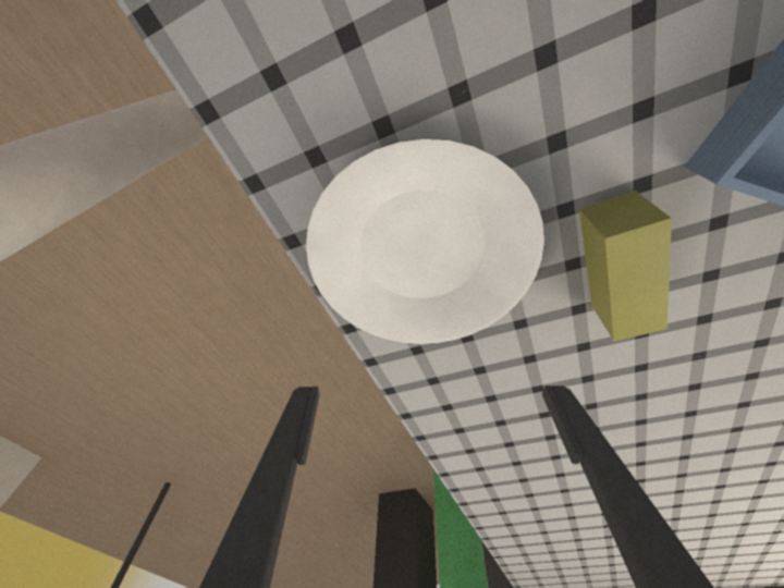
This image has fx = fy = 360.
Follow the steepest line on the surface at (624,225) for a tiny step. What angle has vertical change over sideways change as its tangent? About 89°.
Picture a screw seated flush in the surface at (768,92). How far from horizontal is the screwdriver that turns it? About 0°.
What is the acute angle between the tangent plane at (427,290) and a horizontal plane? About 0°.
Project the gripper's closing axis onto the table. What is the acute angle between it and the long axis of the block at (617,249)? About 67°.
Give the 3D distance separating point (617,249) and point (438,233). About 10 cm.
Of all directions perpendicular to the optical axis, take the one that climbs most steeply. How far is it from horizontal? About 38°.
